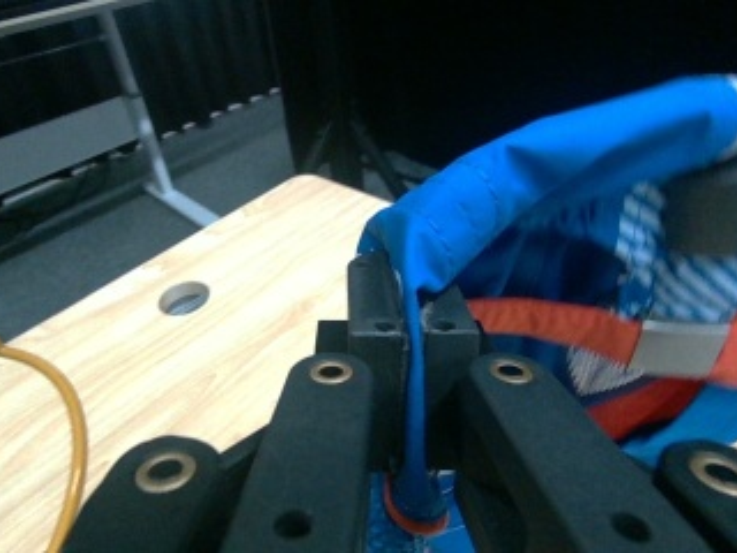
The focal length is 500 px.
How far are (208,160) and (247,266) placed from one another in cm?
171.1

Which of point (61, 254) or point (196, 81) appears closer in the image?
point (61, 254)

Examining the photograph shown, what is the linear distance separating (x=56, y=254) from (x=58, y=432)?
1.497m

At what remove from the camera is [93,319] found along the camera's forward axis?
46.7 centimetres

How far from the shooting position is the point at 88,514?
1.95 inches

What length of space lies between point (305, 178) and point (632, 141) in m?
0.588

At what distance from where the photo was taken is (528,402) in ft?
0.220

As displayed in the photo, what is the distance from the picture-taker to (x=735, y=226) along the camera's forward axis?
0.099 metres

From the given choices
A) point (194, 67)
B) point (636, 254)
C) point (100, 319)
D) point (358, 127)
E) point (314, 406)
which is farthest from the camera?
point (194, 67)

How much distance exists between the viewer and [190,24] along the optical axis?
2.100 meters

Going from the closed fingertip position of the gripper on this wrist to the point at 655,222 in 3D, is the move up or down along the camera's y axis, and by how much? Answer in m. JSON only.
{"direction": "up", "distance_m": 0.019}

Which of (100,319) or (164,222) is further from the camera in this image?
(164,222)

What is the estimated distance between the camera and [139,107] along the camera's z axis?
1.608 m

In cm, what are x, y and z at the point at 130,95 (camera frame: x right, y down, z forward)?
(-76.9, -58.3, 156.9)

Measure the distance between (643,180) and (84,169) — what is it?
2.256 meters

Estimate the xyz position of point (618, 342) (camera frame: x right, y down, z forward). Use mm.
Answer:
(67, 18, 137)

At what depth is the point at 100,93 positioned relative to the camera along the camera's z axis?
1.803m

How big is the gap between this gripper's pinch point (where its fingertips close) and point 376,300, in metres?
0.025

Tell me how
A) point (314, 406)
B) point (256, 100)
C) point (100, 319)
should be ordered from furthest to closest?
point (256, 100) > point (100, 319) > point (314, 406)

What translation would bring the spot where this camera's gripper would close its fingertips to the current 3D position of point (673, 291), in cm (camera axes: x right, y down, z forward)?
(7.0, -0.4, 1.0)

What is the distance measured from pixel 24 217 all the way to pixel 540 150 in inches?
83.80

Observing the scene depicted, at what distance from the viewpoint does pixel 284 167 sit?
1.974 m

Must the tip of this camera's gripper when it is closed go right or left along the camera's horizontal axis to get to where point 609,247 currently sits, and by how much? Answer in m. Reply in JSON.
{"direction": "right", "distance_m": 0.052}

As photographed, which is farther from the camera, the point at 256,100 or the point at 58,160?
the point at 256,100

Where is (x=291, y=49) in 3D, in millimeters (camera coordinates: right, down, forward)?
(-218, -639, 1395)

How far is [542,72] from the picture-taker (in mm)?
1159

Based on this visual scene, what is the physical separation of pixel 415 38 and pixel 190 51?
1.277 metres
